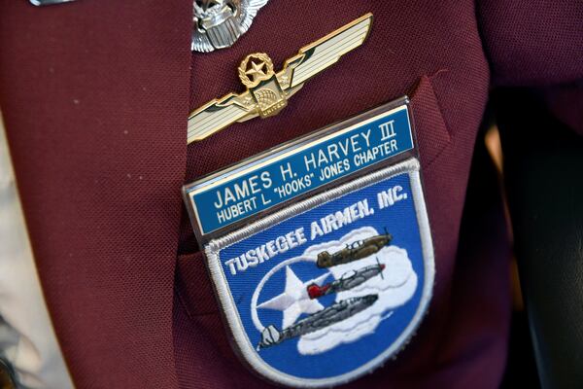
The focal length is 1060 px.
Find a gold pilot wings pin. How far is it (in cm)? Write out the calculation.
Position in the image: (275, 84)
Edges: (188, 134), (370, 23)
Apparent size = √((370 - 188)² + (134 - 23)²) = 213 px
Physical size ≈ 6.8 cm
Depth = focal length × physical size / apparent size = 1060 × 6.8 / 213 = 33.8 cm
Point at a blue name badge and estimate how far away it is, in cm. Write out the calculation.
Position in the image: (325, 254)
Edges: (276, 382), (383, 106)
Apparent size = √((383 - 276)² + (382 - 106)²) = 296 px
Physical size ≈ 10.2 cm
Depth = focal length × physical size / apparent size = 1060 × 10.2 / 296 = 36.5 cm
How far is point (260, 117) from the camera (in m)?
0.343
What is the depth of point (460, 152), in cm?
38.6
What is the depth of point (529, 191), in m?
0.424
